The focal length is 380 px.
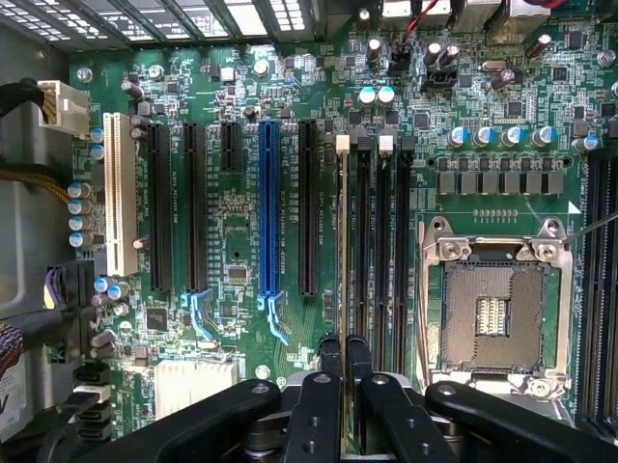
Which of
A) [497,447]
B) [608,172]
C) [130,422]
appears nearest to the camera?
[497,447]

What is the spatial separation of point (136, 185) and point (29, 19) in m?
0.088

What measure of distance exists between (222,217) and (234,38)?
0.094 meters

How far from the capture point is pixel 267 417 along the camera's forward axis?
98 millimetres

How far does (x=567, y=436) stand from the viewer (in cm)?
8.0

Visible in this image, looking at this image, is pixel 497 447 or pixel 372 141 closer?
pixel 497 447

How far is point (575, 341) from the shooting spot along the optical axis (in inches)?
7.62

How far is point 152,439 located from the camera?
0.078 meters

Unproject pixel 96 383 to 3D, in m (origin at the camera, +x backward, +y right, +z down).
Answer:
(-0.216, -0.122, 0.085)

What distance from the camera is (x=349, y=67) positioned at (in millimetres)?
197

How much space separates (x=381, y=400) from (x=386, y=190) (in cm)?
12.1

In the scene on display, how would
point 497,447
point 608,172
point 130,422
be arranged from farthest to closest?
point 130,422 > point 608,172 > point 497,447

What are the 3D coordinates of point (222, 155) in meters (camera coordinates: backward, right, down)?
(-0.198, -0.045, -0.042)

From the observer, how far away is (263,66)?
0.200 metres

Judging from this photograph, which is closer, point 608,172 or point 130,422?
point 608,172

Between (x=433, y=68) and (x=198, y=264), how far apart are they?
6.21 inches

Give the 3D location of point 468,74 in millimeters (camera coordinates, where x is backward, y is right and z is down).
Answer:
(-191, 81, -82)

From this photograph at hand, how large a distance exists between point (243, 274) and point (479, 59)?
6.53 inches

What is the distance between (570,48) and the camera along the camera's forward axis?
0.611 ft

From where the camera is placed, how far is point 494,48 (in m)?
0.189

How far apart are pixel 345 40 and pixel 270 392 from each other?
17.5 cm

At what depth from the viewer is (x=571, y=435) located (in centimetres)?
8.0

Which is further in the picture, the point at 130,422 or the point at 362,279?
the point at 130,422
